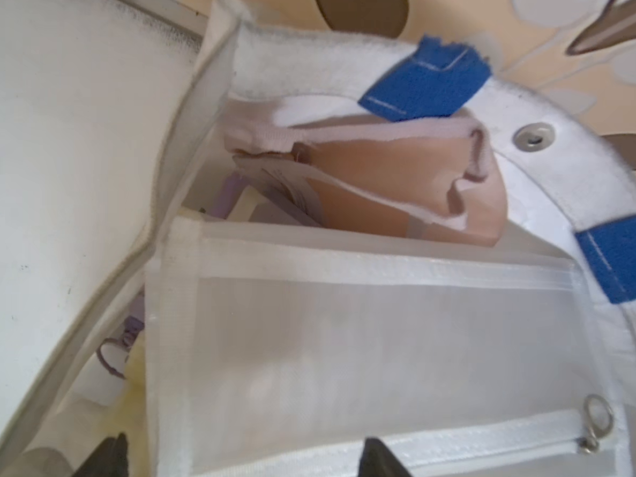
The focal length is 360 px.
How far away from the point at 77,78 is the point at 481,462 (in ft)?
1.215

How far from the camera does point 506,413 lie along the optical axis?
18.9cm

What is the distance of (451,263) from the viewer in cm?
19.4

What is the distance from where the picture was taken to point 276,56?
0.396 feet

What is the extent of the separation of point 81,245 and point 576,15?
409 mm

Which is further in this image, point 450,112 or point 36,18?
point 36,18

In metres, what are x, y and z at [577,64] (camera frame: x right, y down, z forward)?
(0.205, -0.132, 0.352)

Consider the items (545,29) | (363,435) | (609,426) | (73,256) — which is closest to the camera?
(363,435)

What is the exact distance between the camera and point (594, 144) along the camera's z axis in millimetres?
181

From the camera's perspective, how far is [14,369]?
23.5cm

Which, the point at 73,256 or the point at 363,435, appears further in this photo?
the point at 73,256

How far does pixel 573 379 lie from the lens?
213mm

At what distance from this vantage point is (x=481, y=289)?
7.87 inches

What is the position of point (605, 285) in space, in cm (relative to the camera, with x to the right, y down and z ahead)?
(13.9, 2.3, 21.2)

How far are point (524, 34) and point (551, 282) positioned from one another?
207mm

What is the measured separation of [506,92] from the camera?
160mm
